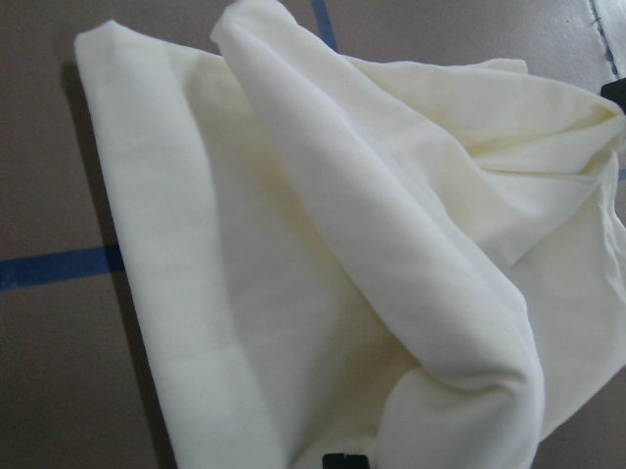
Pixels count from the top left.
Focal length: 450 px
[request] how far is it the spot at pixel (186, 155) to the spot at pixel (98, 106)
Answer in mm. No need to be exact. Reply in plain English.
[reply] Straight-line distance, the spot at pixel (186, 155) to the spot at pixel (98, 106): 36 millimeters.
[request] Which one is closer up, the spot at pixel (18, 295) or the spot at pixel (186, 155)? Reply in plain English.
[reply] Depth-wise, of the spot at pixel (18, 295) and the spot at pixel (186, 155), the nearer is the spot at pixel (18, 295).
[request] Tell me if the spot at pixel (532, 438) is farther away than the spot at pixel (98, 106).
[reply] yes
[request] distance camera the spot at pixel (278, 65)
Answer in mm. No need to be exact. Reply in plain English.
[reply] The estimated depth of the spot at pixel (278, 65) from the camera is 183 millimeters.
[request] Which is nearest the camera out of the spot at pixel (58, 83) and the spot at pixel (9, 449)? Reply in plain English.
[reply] In this photo, of the spot at pixel (58, 83) and the spot at pixel (9, 449), the one closer to the camera is the spot at pixel (9, 449).
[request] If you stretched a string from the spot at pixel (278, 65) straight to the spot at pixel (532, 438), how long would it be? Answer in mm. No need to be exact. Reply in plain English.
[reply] distance from the spot at pixel (278, 65) to the spot at pixel (532, 438) is roughly 193 millimeters
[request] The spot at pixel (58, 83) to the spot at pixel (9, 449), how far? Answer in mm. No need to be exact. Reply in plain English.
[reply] The Euclidean distance from the spot at pixel (58, 83) to the spot at pixel (9, 449) measures 127 millimeters.
